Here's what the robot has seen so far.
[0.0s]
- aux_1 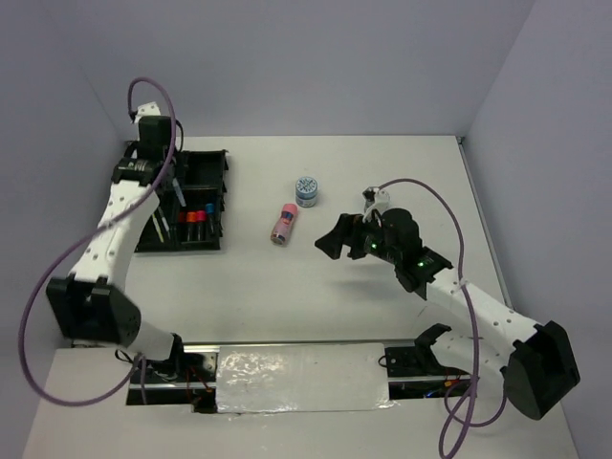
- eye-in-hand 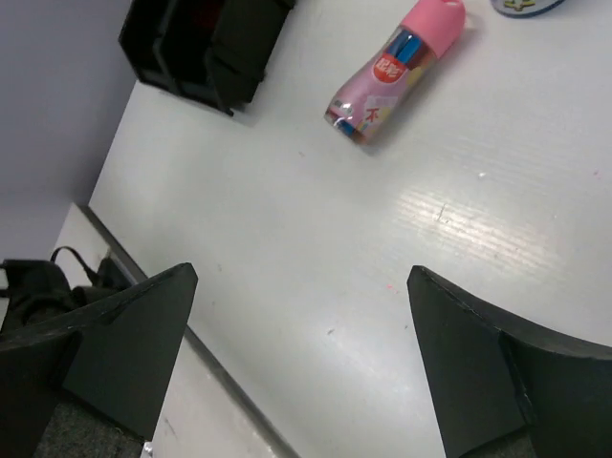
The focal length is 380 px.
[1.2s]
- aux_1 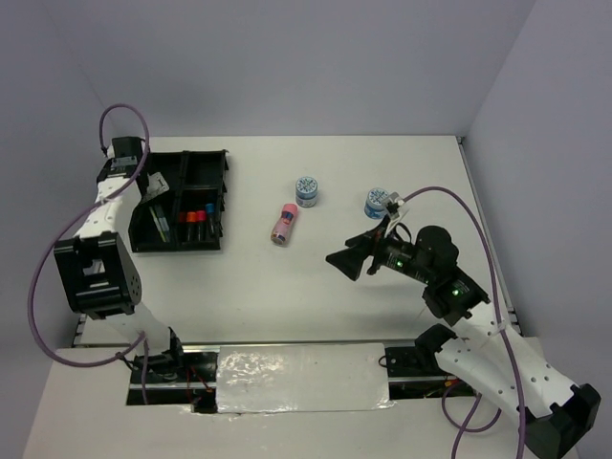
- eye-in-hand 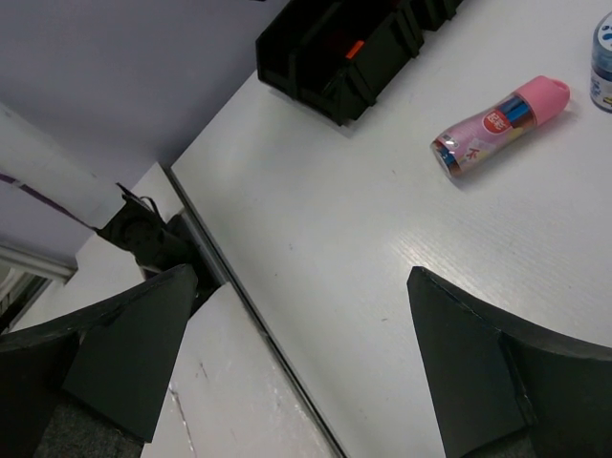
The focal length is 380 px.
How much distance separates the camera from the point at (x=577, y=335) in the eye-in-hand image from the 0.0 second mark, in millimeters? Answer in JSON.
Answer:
{"value_mm": 223}
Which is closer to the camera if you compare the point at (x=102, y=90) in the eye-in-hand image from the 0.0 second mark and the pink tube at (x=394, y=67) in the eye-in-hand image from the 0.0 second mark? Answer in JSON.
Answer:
{"value": "pink tube at (x=394, y=67) in the eye-in-hand image from the 0.0 second mark"}
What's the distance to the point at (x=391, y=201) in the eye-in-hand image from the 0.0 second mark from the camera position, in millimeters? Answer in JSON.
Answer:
{"value_mm": 314}
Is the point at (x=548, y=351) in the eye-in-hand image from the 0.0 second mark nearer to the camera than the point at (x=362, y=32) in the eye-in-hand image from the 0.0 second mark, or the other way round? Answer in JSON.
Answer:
{"value": "point at (x=548, y=351) in the eye-in-hand image from the 0.0 second mark"}
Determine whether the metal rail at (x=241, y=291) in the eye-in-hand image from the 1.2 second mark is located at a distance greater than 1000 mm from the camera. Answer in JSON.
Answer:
{"value": false}
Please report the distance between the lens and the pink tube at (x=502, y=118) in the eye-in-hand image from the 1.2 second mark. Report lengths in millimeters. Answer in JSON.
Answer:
{"value_mm": 360}
